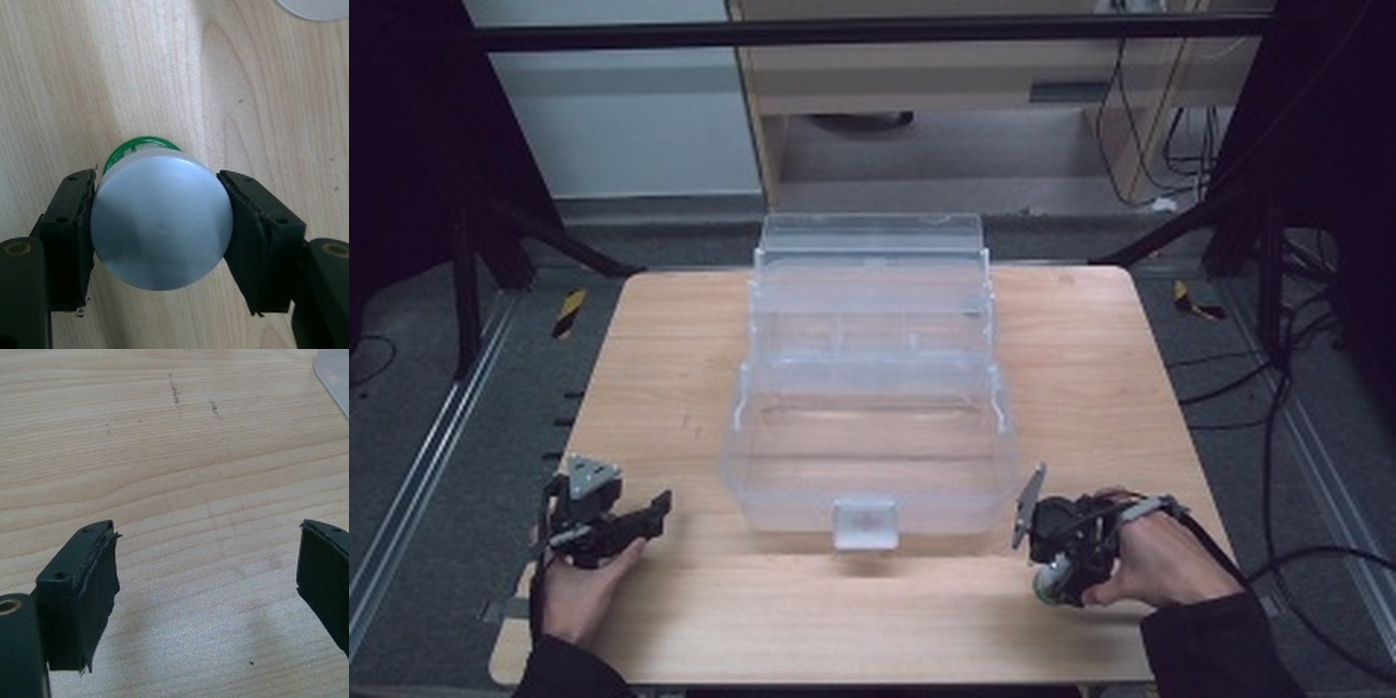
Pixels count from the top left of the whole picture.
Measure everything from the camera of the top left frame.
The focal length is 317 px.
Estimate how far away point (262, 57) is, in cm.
13.1
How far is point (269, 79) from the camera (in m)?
0.13
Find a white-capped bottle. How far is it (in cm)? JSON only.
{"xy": [159, 224], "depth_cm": 7.9}
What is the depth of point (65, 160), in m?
0.14
